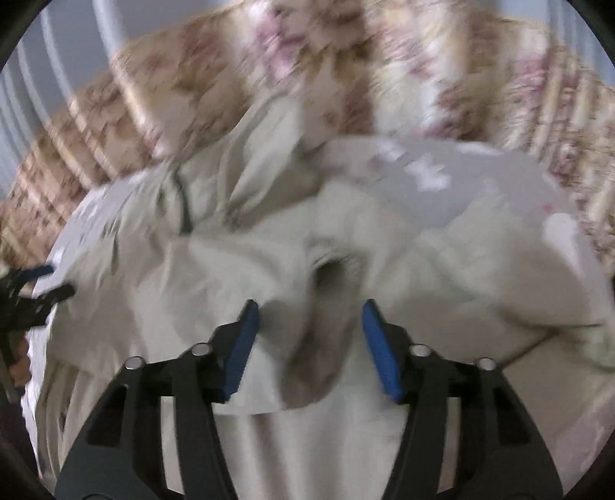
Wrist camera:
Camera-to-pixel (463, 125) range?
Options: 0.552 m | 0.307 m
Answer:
0.307 m
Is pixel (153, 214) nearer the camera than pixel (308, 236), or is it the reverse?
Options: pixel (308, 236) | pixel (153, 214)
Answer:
pixel (308, 236)
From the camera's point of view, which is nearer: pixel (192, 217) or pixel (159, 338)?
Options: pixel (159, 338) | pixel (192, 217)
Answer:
pixel (159, 338)
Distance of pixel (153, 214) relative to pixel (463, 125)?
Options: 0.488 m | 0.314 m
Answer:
0.488 m
